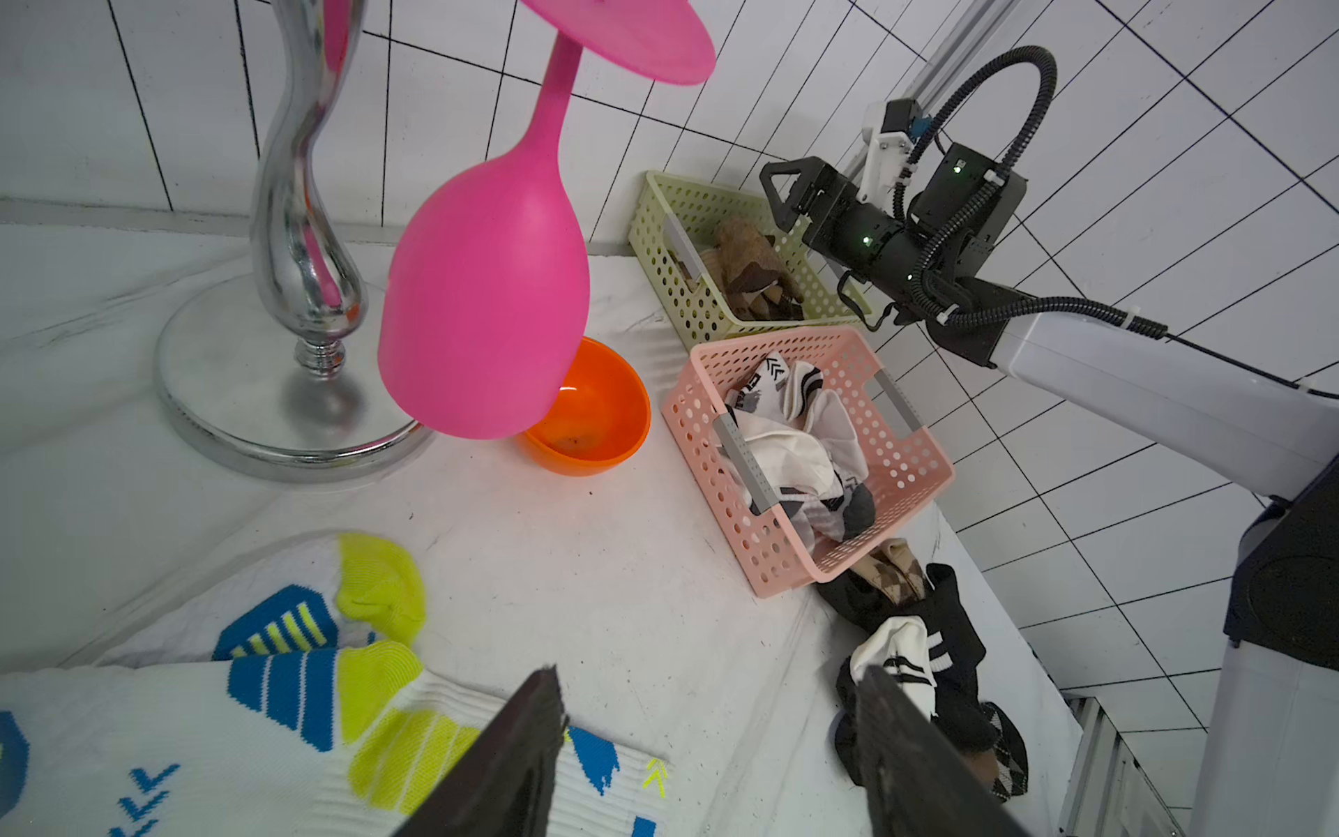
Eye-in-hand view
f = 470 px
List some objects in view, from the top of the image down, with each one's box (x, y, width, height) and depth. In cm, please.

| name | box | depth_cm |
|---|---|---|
| silver metal stand | [156, 0, 274, 482] | 28.2 |
| pink wine glass | [379, 0, 336, 439] | 16.9 |
| green plastic basket | [628, 172, 230, 177] | 49.5 |
| pink plastic basket | [662, 326, 292, 272] | 56.4 |
| orange bowl | [519, 338, 132, 138] | 39.2 |

